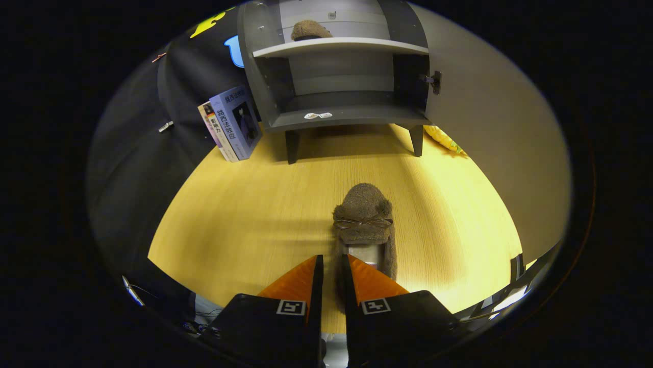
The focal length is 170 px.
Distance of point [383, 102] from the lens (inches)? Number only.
14.4
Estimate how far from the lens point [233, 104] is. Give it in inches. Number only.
14.1
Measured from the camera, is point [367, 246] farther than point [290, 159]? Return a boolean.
False
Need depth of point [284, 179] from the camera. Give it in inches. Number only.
14.6
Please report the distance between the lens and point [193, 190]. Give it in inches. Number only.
14.9
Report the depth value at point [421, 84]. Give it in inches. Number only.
10.6
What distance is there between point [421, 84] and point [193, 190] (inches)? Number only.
27.4
